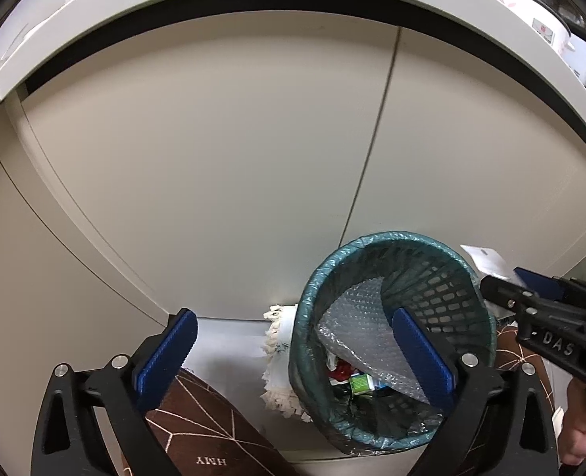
(1) does the camera sit more than 26 inches from the teal waste basket at (310, 287)
(Y/N)
Solution: N
(2) Looking at this photo, what's the depth of the bubble wrap at (359, 325)? Round it.
Solution: 13 inches
(3) Estimate how far from the lens the spot at (219, 145) is. Round it.
Solution: 8 inches
(4) Range to the spot at (423, 308)? Round it.
Solution: 15 inches
